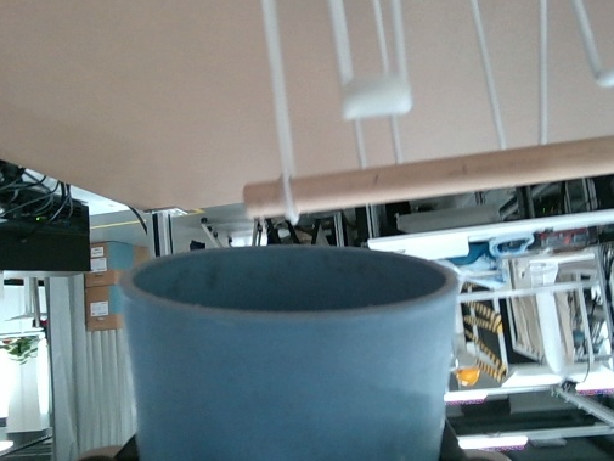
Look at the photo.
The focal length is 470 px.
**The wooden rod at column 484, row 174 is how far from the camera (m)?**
Roughly 0.169 m.

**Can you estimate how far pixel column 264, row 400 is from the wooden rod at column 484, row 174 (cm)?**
Roughly 12.5 cm.

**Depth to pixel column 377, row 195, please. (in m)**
Roughly 0.177 m.

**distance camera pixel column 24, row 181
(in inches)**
Roughly 25.7 in.

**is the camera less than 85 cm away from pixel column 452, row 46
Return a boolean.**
True

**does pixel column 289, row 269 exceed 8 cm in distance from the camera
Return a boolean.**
True

